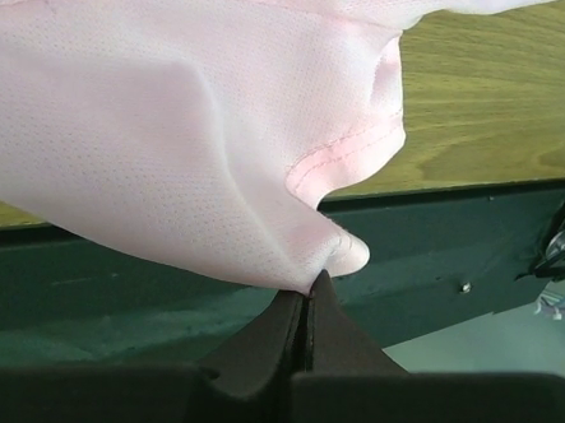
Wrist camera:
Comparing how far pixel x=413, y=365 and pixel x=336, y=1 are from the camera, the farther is pixel x=413, y=365.
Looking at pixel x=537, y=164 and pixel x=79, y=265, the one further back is pixel x=537, y=164.
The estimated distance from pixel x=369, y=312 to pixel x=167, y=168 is 8 inches.
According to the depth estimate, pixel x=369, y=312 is 12 inches from the camera.
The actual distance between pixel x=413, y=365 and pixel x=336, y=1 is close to 12 inches.
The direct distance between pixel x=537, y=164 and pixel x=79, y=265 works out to 11 inches.
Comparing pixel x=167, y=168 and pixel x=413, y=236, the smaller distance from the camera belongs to pixel x=167, y=168.
